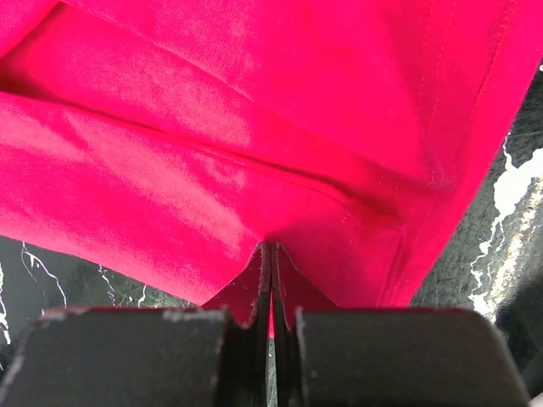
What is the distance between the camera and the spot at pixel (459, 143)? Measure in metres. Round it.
0.12
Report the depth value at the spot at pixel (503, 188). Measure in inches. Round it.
5
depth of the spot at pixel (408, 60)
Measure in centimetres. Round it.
11
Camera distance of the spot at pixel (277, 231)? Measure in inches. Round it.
6
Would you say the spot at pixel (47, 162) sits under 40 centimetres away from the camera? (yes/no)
Yes.
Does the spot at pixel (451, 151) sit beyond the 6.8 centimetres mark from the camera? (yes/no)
Yes.
